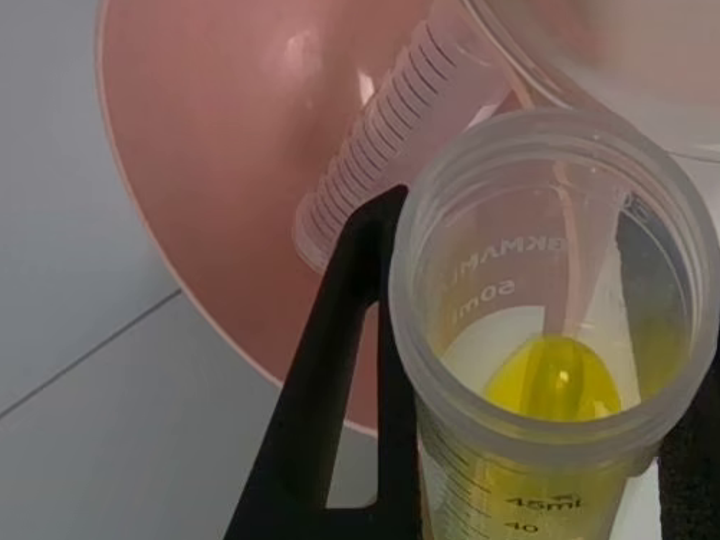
<question>Distance from camera to the spot at pixel (245, 308): does it exceed 47 centimeters?
A) No
B) Yes</question>
<answer>A)</answer>
<question>How far does the camera sit from the spot at pixel (257, 523)?
A) 7.8 centimeters
B) 15.0 centimeters</question>
<answer>A)</answer>
<question>Figure out whether the spot at pixel (283, 240) or the spot at pixel (127, 306) is nearer the camera.
A) the spot at pixel (283, 240)
B) the spot at pixel (127, 306)</question>
<answer>A)</answer>
<question>Between the spot at pixel (167, 188) and the spot at pixel (377, 102), what's closest to the camera?
A) the spot at pixel (167, 188)
B) the spot at pixel (377, 102)</question>
<answer>B)</answer>
